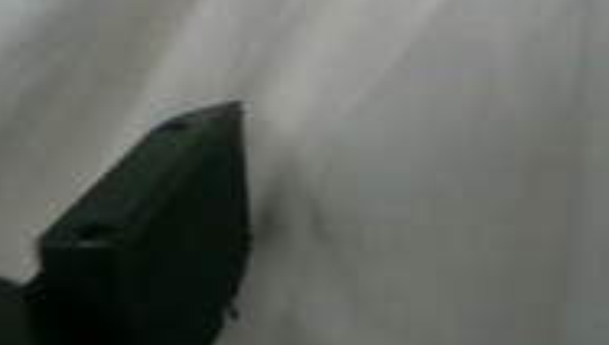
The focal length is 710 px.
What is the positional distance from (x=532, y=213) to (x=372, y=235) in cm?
2.2

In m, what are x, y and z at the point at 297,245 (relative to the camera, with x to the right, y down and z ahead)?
(-0.001, 0.010, 0.101)

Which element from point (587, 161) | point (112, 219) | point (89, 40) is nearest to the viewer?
point (112, 219)

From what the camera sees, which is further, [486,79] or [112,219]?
[486,79]

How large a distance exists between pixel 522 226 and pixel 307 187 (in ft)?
0.103

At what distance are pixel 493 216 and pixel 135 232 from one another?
0.158 feet

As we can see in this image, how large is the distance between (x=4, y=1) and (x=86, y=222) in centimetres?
6.1

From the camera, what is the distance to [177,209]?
3.23 inches

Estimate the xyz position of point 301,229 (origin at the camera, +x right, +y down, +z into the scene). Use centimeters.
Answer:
(0.0, 0.8, 10.2)

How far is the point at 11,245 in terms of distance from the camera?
0.113 meters

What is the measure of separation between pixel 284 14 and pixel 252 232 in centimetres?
4.0

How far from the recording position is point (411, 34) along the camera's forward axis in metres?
0.115

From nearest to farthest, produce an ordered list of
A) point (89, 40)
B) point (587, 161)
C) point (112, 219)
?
point (112, 219) < point (587, 161) < point (89, 40)

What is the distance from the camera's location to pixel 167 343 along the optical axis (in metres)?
0.079

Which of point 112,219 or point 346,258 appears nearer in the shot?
point 112,219

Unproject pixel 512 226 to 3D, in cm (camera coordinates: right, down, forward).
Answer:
(2.9, 0.7, 9.5)

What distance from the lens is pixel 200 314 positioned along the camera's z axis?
87 mm

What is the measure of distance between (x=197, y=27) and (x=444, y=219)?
5.6 cm

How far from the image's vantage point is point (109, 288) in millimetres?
71

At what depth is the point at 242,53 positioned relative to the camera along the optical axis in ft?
0.391

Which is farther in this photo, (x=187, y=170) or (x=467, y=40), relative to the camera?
(x=467, y=40)

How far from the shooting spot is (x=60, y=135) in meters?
0.118

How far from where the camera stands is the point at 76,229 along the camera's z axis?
7.4 cm
